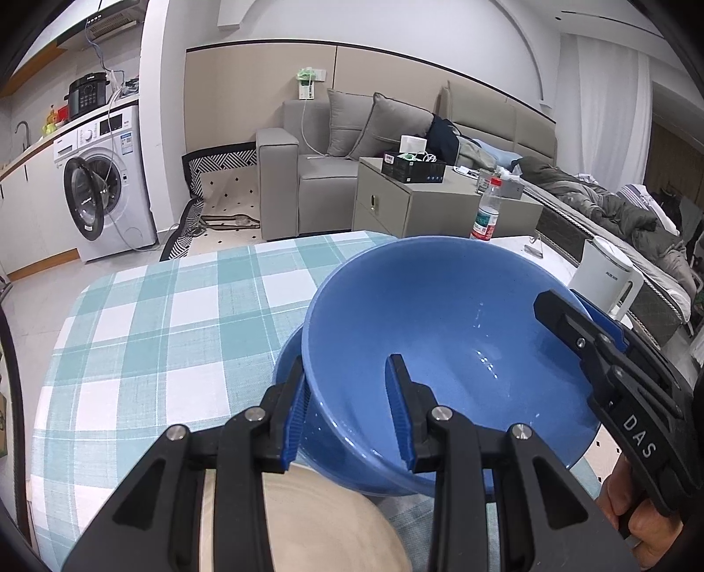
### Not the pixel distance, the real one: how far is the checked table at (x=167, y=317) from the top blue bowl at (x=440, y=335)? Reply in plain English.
The vector from the checked table at (x=167, y=317) to the top blue bowl at (x=440, y=335) has a length of 36 cm.

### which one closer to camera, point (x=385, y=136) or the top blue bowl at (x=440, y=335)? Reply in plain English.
Depth-wise, of point (x=385, y=136) and the top blue bowl at (x=440, y=335), the nearer is the top blue bowl at (x=440, y=335).

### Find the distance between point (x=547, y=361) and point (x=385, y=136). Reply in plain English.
The distance of point (x=547, y=361) from point (x=385, y=136) is about 151 cm.

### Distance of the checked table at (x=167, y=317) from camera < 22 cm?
no

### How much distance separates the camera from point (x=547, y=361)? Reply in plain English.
The estimated depth of point (x=547, y=361) from the camera is 14 cm.

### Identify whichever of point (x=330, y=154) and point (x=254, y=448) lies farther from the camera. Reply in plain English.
Checking point (x=330, y=154) against point (x=254, y=448), the farther from the camera turns out to be point (x=330, y=154).

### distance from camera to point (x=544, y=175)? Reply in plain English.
The depth at point (x=544, y=175) is 134 cm.

